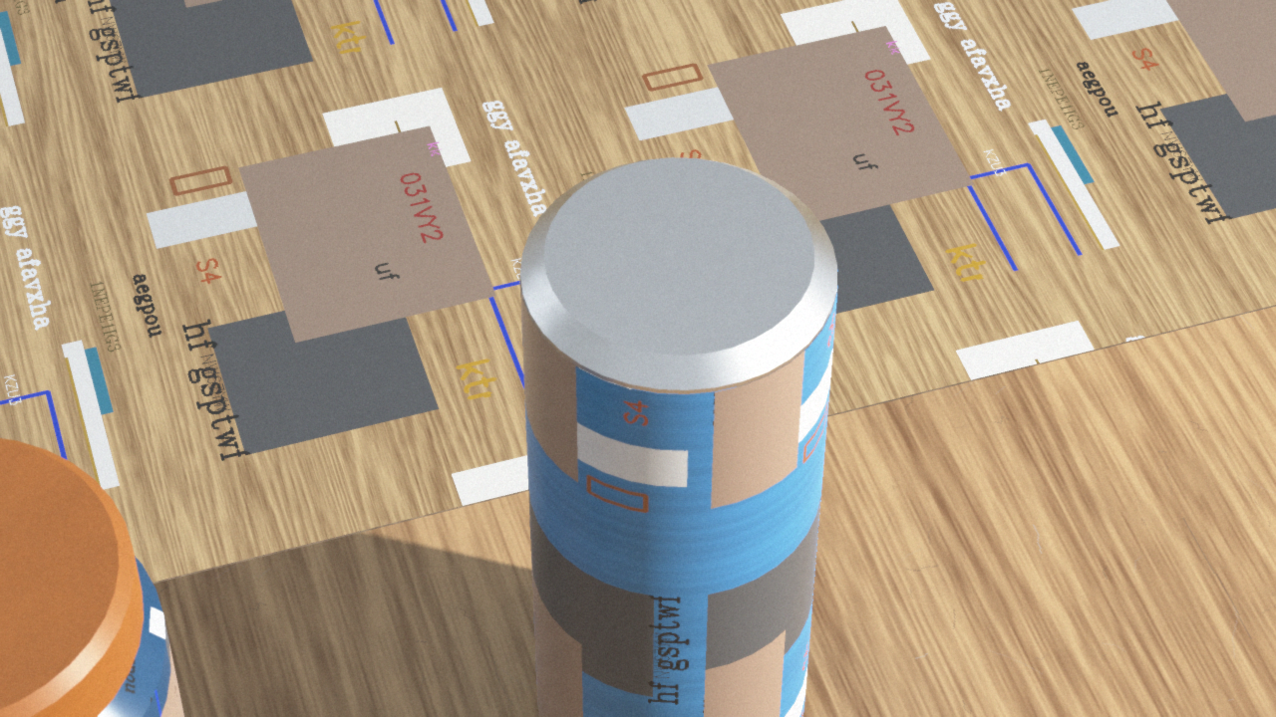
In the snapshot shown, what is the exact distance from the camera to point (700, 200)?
1.617 ft

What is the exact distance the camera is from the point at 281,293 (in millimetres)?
1597

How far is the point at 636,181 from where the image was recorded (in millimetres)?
496

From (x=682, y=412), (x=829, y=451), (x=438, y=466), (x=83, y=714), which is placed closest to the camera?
(x=83, y=714)

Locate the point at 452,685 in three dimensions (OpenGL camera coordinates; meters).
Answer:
(-0.038, -0.066, -0.590)

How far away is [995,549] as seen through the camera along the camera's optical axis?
61.3 centimetres

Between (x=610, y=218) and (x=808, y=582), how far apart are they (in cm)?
8.8

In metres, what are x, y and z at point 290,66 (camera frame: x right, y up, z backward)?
(-0.204, 0.172, -1.716)

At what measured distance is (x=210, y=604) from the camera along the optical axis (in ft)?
1.98

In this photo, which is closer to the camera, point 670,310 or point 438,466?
point 670,310

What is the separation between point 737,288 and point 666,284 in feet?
0.04

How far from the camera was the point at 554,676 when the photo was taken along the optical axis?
1.810 ft

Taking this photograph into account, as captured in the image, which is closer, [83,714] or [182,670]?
[83,714]

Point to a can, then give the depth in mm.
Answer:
[675,440], 480 mm

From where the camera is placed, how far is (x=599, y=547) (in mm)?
507

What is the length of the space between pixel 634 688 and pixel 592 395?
0.261 ft

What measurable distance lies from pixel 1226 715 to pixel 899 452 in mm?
92

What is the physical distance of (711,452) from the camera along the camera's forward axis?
1.584 ft
